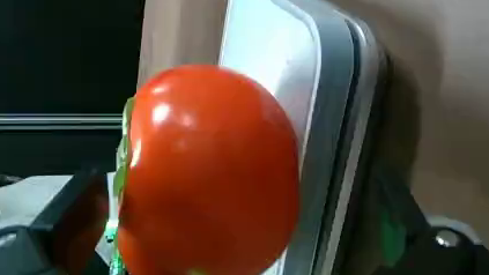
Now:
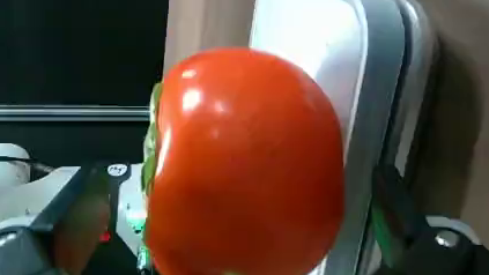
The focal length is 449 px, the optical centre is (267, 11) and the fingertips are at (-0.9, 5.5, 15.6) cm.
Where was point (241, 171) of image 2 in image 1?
[203, 177]
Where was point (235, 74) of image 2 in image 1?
[201, 90]
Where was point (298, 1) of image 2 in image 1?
[263, 20]
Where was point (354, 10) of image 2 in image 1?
[309, 31]
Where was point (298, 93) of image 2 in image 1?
[258, 107]
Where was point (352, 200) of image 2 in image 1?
[307, 204]
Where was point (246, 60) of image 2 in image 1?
[212, 77]
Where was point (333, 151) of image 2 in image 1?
[289, 160]
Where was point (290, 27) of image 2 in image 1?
[255, 43]
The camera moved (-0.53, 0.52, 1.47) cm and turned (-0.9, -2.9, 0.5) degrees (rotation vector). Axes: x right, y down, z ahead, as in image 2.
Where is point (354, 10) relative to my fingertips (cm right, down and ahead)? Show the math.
Match in image 1: (309, 31)
Lens distortion: small
Corrected for the turn = (309, 31) rotated by (0.9, 2.9, -0.5) degrees = (332, 24)
Disparity in x = 332 - 354 = -22 px
Pixels from centre = 332 - 267 = 65 px
Depth = (focal length * move right - pixels from centre * move ahead) / disparity = (449 * (-0.53) - 65 * 1.47) / (-22) = (-237.97 - 95.55) / (-22) = -333.52 / (-22) = 15.2 cm
Right of the camera = (x - centre x) * depth / focal length = (354 - 267) * 15.2 / 449 = 2.9 cm
Down from the camera = (y - centre y) * depth / focal length = (10 - 11) * 15.2 / 449 = 0.0 cm
Offset = (right, down, depth) - fingertips = (2.9, 0.0, 15.2) - (-0.9, 5.5, 15.6) = (3.8, -5.5, -0.4) cm
Between the fingers? no
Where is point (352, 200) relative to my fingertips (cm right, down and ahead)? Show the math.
Match in image 1: (307, 204)
Lens distortion: small
Corrected for the turn = (307, 204) rotated by (0.9, 2.9, -0.5) degrees = (331, 196)
Disparity in x = 331 - 352 = -21 px
Pixels from centre = 331 - 267 = 64 px
Depth = (focal length * move right - pixels from centre * move ahead) / disparity = (449 * (-0.53) - 64 * 1.47) / (-21) = (-237.97 - 94.08) / (-21) = -332.05 / (-21) = 15.8 cm
Right of the camera = (x - centre x) * depth / focal length = (352 - 267) * 15.8 / 449 = 3.0 cm
Down from the camera = (y - centre y) * depth / focal length = (200 - 11) * 15.8 / 449 = 6.7 cm
Offset = (right, down, depth) - fingertips = (3.0, 6.7, 15.8) - (-0.9, 5.5, 15.6) = (3.9, 1.2, 0.2) cm
Between the fingers? maybe
